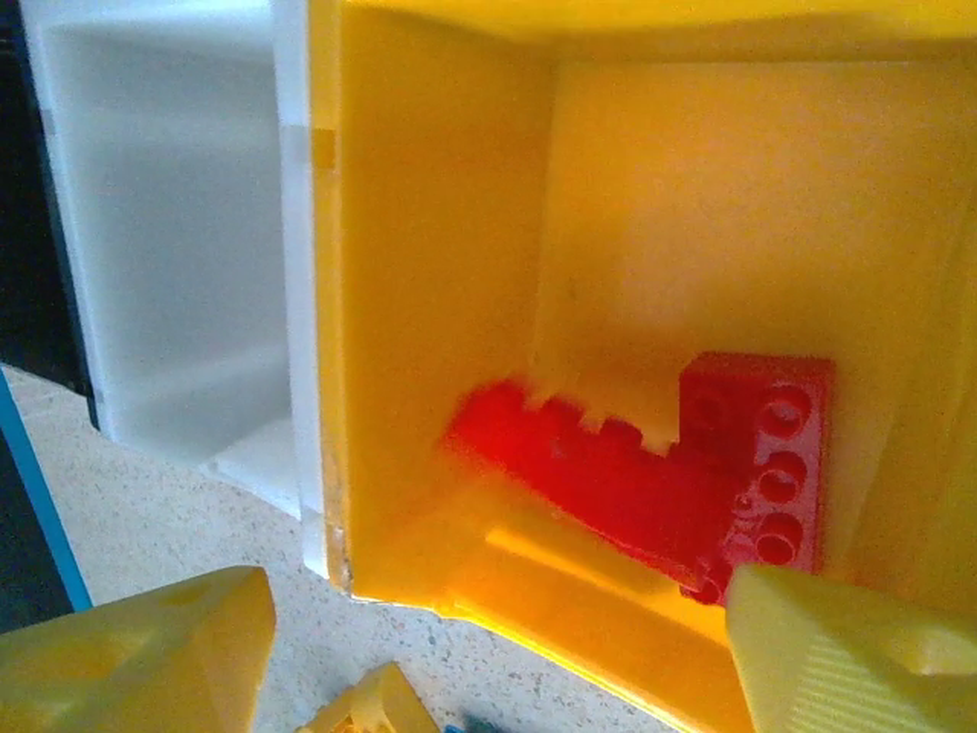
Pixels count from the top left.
Query: From the tips of the fingers, how far is it to the red lego near (707,507)? (Unit: cm) Format: JSON
Result: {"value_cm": 6.0}
Query: Is the tool tip left of the yellow-orange bin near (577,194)? Format: JSON
Result: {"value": true}
Query: Please estimate how far the yellow-orange bin lies ahead of the gripper tips along its pointing axis. (Unit: cm) Format: JSON
Result: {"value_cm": 10.3}
Query: in gripper frame, up/down to the yellow-orange bin? (Unit: cm) Format: JSON Positive means down.
Result: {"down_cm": -4.3}
